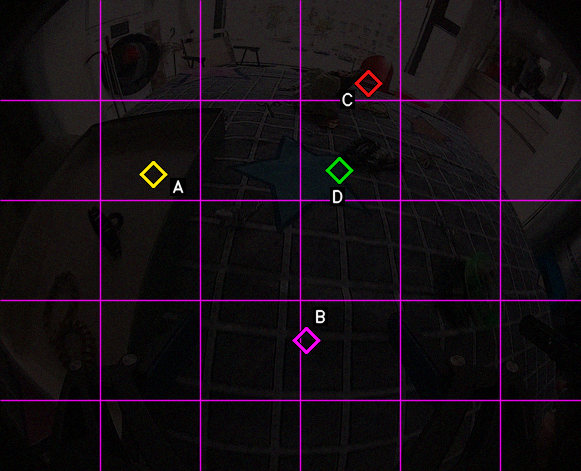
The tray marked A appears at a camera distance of 182 millimetres.
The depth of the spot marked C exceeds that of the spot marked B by 1084 millimetres.
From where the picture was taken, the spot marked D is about 219 millimetres away.
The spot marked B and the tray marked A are 203 millimetres apart.
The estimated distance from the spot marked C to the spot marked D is 1557 millimetres.
